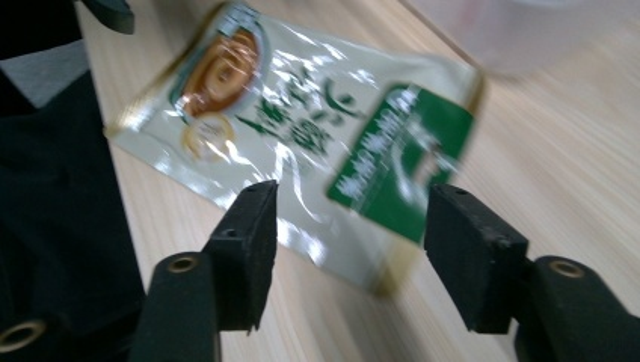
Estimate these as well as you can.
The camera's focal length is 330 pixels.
Prompt: From this vantage point, how far off is point (313,305)?
Response: ~13.6 centimeters

Prompt: From this vantage point, how far off is point (483,56)?
Response: ~16.6 centimeters

Prompt: From this vantage point, how far off is point (516,285)?
Response: ~6.9 centimeters

Prompt: From this vantage point, how far off is point (317,35)?
Response: ~20.7 centimeters

Prompt: From this vantage point, how far off is point (355,26)?
Response: ~20.7 centimeters

Prompt: From this vantage point, how far off is point (545,168)?
Response: ~14.9 centimeters

Prompt: camera to point (406,315) distance pls
Response: ~12.9 centimeters

Prompt: Not the pixel distance, the real one: how far is point (406,315) from point (545,168)?
Response: ~9.3 centimeters

